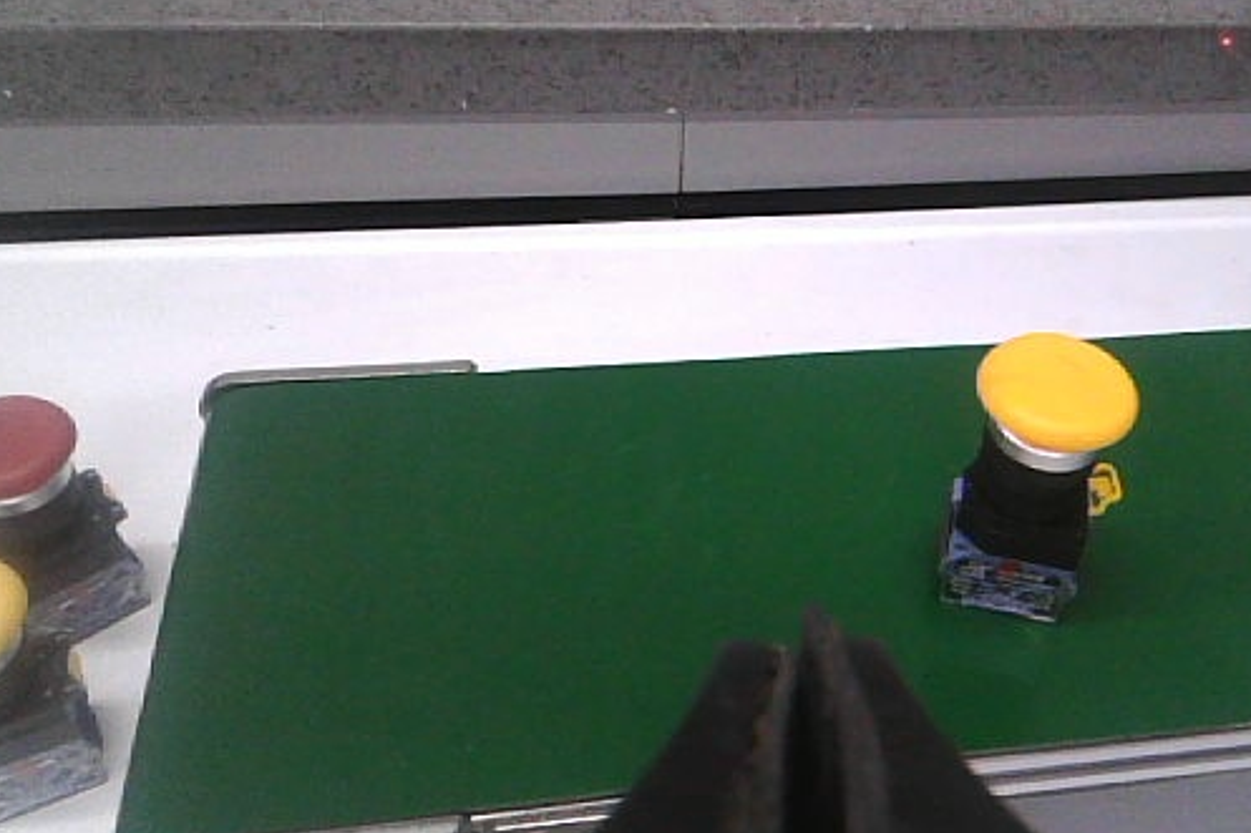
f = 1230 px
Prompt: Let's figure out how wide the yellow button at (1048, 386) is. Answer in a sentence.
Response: The span of the yellow button at (1048, 386) from edge to edge is 3.6 centimetres.

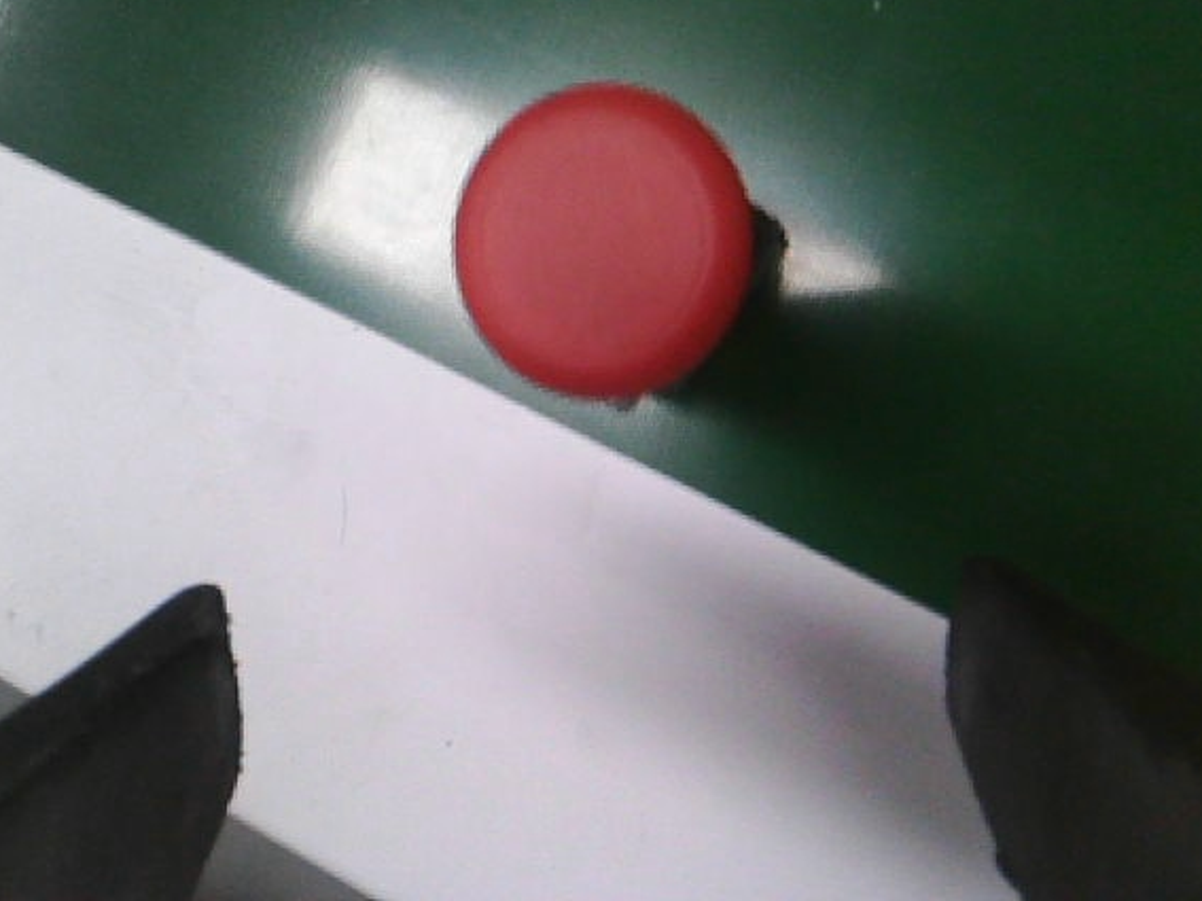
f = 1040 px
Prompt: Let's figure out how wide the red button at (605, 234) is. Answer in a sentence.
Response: The span of the red button at (605, 234) from edge to edge is 3.0 centimetres.

